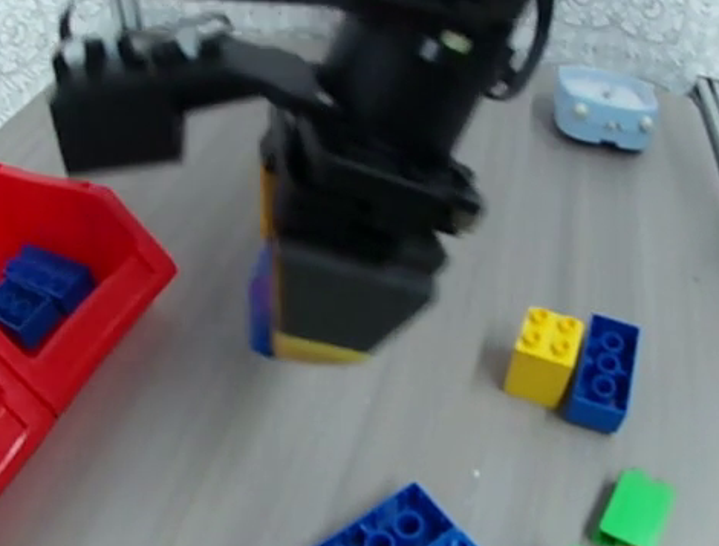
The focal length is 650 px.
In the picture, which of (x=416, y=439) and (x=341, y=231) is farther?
(x=416, y=439)

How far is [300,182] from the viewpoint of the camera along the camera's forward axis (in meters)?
0.198

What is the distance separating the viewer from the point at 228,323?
0.382 meters

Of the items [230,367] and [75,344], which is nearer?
[75,344]

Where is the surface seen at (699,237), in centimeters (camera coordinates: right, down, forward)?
(26.0, -2.8, 43.1)

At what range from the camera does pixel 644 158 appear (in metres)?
0.505

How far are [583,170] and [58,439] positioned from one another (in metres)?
0.425

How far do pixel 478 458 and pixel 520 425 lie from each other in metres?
0.031

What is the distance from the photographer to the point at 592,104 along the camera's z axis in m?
0.484

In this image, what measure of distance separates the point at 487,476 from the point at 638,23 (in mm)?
555

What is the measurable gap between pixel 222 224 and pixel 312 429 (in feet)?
0.599

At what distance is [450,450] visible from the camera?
1.041 feet

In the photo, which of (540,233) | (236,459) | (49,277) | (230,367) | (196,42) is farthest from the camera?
(540,233)

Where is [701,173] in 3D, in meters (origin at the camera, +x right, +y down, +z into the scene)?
(0.301, -0.088, 0.491)

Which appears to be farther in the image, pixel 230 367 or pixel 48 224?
pixel 48 224

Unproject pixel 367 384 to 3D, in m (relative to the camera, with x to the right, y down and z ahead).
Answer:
(0.005, 0.061, 0.348)

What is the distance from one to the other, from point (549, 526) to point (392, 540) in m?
0.082

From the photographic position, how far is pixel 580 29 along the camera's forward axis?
65.0cm

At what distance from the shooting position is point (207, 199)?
472 millimetres

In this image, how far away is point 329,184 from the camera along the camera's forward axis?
0.611 feet

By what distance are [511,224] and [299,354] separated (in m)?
0.255

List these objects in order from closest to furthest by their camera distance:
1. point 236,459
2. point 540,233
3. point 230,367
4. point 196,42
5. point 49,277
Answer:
point 196,42
point 236,459
point 230,367
point 49,277
point 540,233

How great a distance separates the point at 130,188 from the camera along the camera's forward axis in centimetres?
48.6
